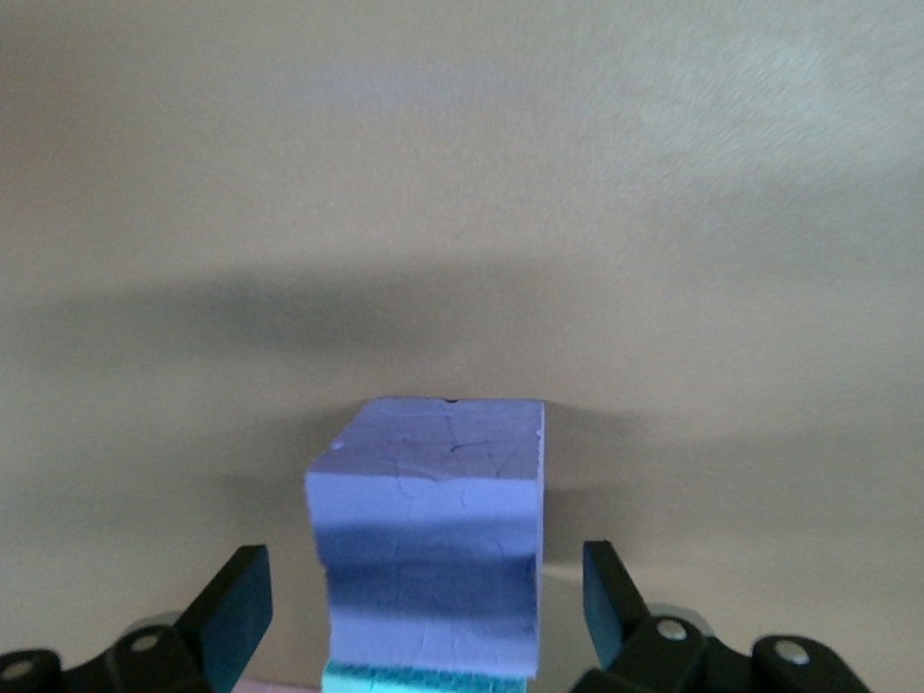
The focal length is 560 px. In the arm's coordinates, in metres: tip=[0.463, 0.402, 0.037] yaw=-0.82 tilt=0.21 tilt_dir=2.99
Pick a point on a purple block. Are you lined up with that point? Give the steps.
Purple block: pixel (430, 543)
Where the gripper would land: (428, 552)
Error right in the picture ~ 0.006 m
Error up in the picture ~ 0.018 m
Picture right, in the arm's axes = (cos(yaw), sin(yaw)) = (cos(-0.82), sin(-0.82)) = (0.682, -0.731)
Picture up, in the arm's axes = (-sin(yaw), cos(yaw)) = (0.731, 0.682)
Move = error right * picture right + error up * picture up = 0.006 * (0.682, -0.731) + 0.018 * (0.731, 0.682) = (0.017, 0.008) m
Target = tip + move = (0.463, 0.402) + (0.017, 0.008) = (0.480, 0.410) m
Distance to move = sqrt(0.017**2 + 0.008**2) = 0.019 m
Lined up (within 0.02 m)? 0.019 < 0.02, so yes
